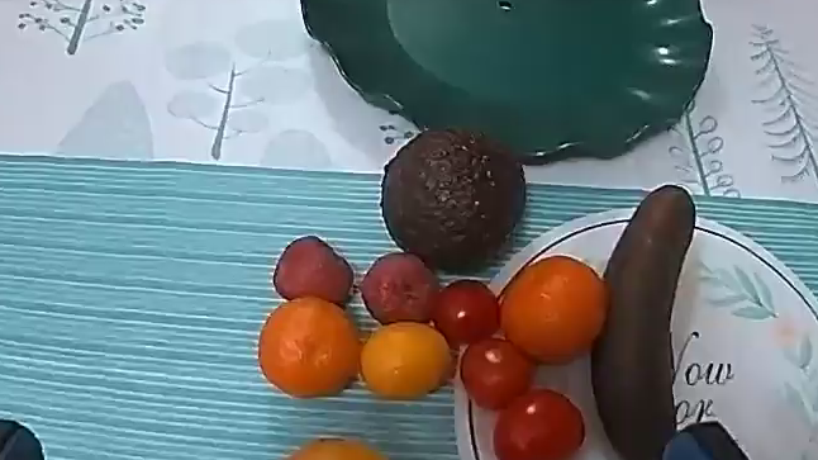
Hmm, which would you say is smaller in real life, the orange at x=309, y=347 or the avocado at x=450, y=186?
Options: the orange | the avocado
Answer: the orange
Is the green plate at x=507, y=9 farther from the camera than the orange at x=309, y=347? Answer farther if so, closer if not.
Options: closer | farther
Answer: farther
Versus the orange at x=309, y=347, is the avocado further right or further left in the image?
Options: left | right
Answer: right
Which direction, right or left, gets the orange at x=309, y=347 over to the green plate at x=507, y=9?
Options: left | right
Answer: right
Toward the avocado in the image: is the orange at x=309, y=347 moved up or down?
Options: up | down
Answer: up
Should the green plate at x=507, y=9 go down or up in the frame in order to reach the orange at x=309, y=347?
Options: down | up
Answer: down
